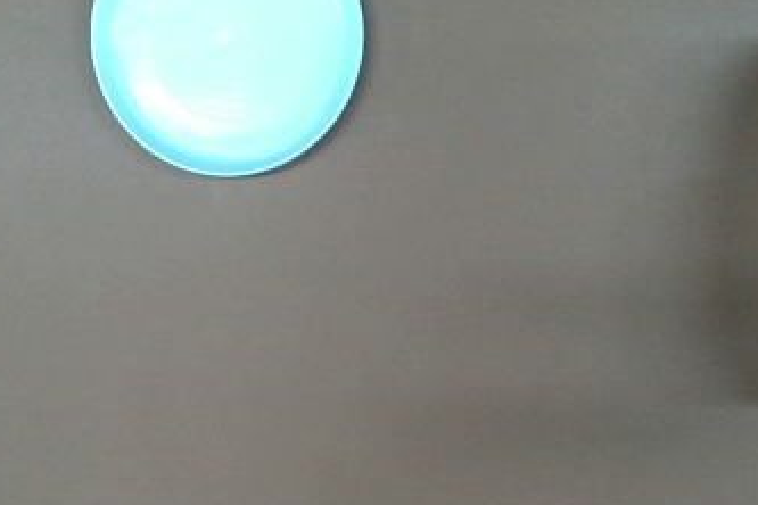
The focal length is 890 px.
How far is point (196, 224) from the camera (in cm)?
63.5
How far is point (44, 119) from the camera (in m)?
0.627
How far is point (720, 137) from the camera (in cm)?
60.9
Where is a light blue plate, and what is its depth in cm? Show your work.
Location: (226, 5)
Endpoints: (92, 35), (363, 35)
Size in the image = 363 − 92 = 271 px
Real size ≈ 18.5 cm
Distance from the camera = focal length × real size ÷ size in the image = 890 × 18.5 ÷ 271 = 60.8 cm
